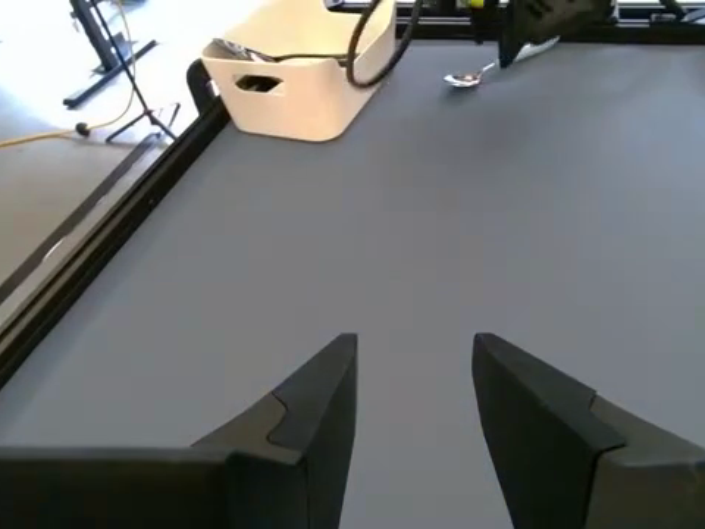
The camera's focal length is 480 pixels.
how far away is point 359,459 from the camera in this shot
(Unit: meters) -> 0.251
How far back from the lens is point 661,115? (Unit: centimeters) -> 42.5
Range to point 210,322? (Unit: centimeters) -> 32.7
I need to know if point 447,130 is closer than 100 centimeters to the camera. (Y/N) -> Y
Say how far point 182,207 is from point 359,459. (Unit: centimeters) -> 27.3
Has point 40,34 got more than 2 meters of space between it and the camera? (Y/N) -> Y
